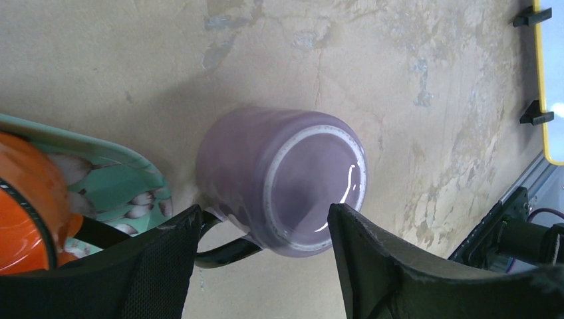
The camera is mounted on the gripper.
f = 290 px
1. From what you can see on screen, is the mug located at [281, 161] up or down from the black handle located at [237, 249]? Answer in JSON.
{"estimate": "up"}
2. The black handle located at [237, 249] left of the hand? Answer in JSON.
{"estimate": true}
